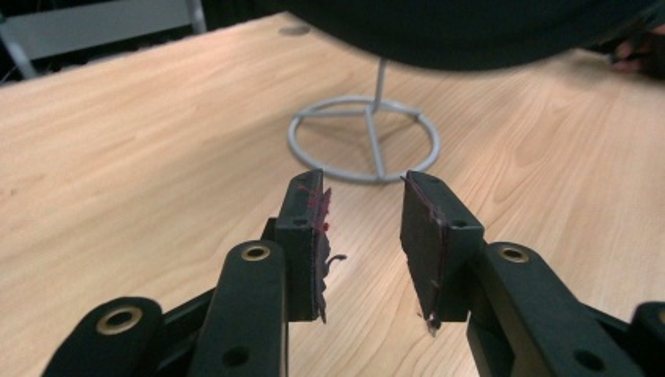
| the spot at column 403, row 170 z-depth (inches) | 11.0 |
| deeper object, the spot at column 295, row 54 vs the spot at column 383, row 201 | spot at column 295, row 54 |
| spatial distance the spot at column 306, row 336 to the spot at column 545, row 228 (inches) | 7.1 |
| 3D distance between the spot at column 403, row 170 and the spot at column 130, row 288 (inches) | 8.1 |
